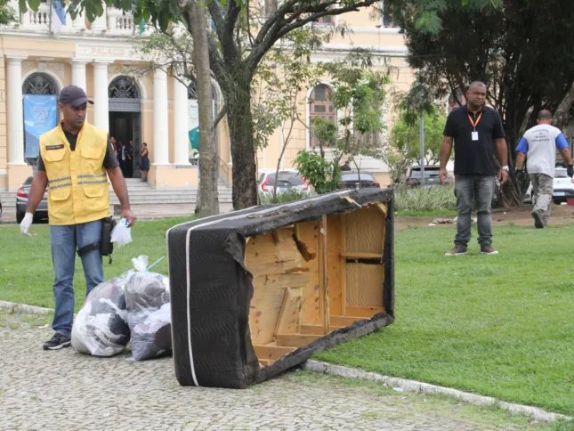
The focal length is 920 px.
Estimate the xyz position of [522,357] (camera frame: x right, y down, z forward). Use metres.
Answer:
(1.51, 0.91, 5.93)

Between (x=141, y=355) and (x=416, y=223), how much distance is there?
13.9 meters

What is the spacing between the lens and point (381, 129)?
1389 inches

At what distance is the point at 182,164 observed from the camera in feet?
137

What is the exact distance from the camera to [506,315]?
732cm

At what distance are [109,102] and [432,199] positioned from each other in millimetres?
21084

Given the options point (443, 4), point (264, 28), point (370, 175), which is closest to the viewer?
point (443, 4)

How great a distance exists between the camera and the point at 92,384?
6.15 meters

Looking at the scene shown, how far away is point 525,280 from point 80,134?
14.6 feet

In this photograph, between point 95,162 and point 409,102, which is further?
point 409,102

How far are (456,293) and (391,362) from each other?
268 cm

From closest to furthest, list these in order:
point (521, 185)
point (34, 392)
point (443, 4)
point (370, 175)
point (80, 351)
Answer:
point (34, 392) → point (80, 351) → point (443, 4) → point (521, 185) → point (370, 175)

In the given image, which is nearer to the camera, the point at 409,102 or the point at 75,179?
the point at 75,179

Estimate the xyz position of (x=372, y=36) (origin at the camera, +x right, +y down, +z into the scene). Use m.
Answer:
(4.19, -8.76, 45.41)

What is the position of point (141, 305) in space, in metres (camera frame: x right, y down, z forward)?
(-1.09, 0.68, 6.94)

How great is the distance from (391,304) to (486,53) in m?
17.3

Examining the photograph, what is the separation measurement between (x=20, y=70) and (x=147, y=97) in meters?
5.98

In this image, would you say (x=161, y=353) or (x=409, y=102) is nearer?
(x=161, y=353)

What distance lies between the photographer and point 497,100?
24197mm

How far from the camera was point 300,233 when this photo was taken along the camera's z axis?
21.8ft

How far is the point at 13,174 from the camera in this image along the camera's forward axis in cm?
3820

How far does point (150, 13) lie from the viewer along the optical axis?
30.5 feet

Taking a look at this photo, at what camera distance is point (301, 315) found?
675 cm
